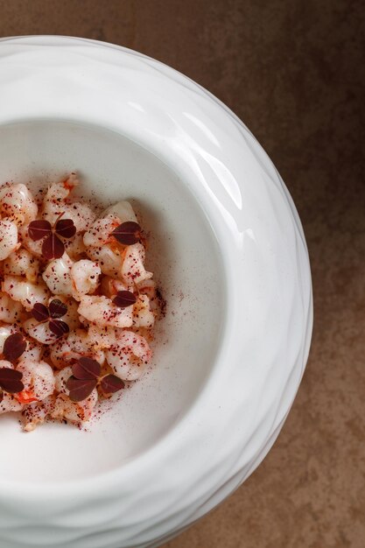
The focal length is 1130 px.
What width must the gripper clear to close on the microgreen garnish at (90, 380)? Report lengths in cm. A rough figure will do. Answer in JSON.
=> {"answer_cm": 3}
